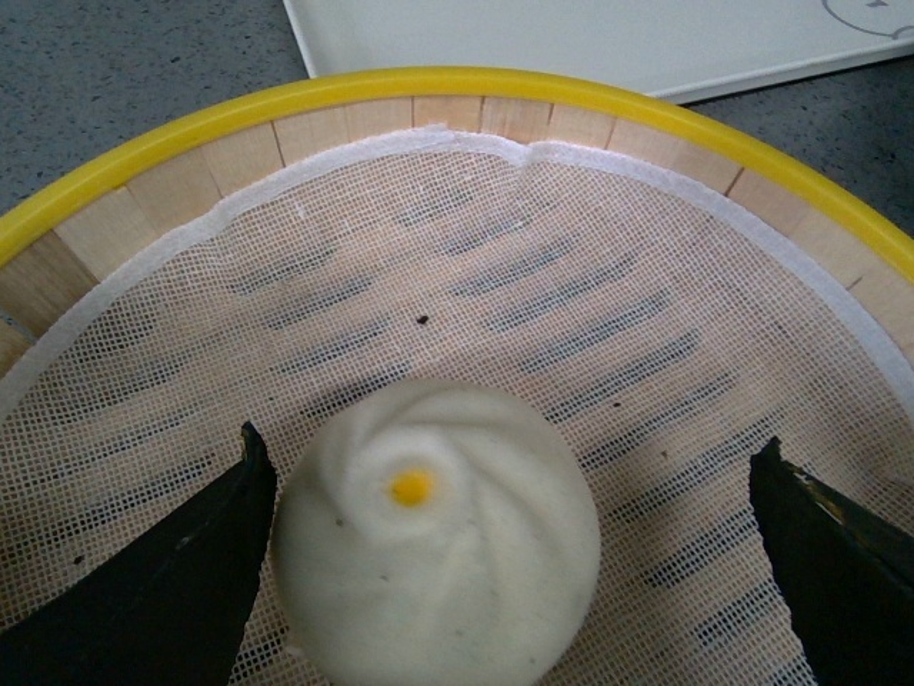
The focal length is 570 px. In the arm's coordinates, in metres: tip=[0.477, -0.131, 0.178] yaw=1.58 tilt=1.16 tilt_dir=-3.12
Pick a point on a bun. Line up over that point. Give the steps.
Bun: at (436, 550)
Spot straight below the gripper: (506, 471)
Gap right in the picture: about -0.012 m
Gap up in the picture: about -0.017 m
Picture right, in the arm's axes = (cos(yaw), sin(yaw)) = (cos(1.58), sin(1.58)) = (-0.009, 1.000)
Picture up, in the arm's axes = (-sin(yaw), cos(yaw)) = (-1.000, -0.009)
Move = gap right * picture right + gap up * picture up = -0.012 * (-0.009, 1.000) + (-0.017) * (-1.000, -0.009) = (0.017, -0.012) m
New position = tip + move = (0.477, -0.131) + (0.017, -0.012) = (0.494, -0.143) m
Length of the move = sqrt(0.017^2 + (-0.012)^2) = 0.021 m
Lined up before moving (within 0.02 m)? 0.021 >= 0.02, so no
